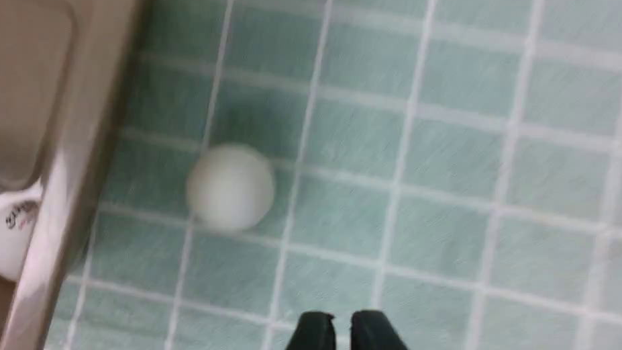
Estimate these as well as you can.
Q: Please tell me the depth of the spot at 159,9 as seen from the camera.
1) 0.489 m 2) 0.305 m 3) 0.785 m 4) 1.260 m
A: 2
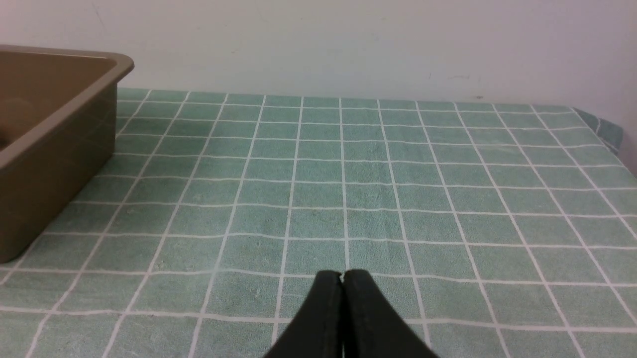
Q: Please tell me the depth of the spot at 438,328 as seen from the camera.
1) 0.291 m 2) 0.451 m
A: 1
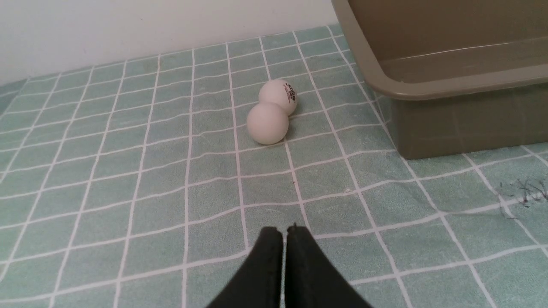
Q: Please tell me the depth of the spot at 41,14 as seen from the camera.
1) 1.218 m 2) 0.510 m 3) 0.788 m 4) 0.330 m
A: 2
